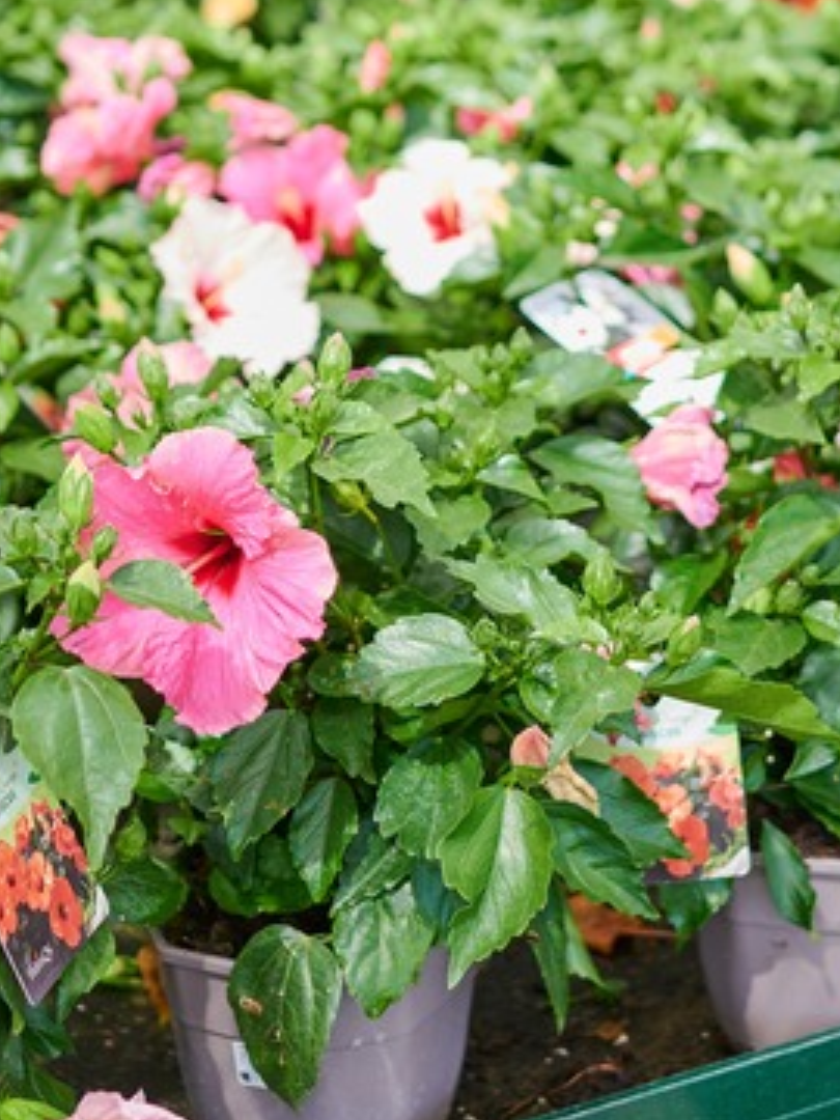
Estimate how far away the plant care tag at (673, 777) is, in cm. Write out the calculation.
Endpoints: (677, 698), (677, 879)
Real size ≈ 9.4 cm
Apparent size = 879 - 698 = 181 px
Focal length ≈ 2310 px
Distance from the camera = focal length × real size / apparent size = 2310 × 9.4 / 181 = 120.0 cm
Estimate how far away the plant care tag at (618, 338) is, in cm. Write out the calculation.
Endpoints: (559, 280), (712, 409)
Real size ≈ 12.8 cm
Apparent size = √((712 - 559)² + (409 - 280)²) = 200 px
Distance from the camera = focal length × real size / apparent size = 2310 × 12.8 / 200 = 147.8 cm
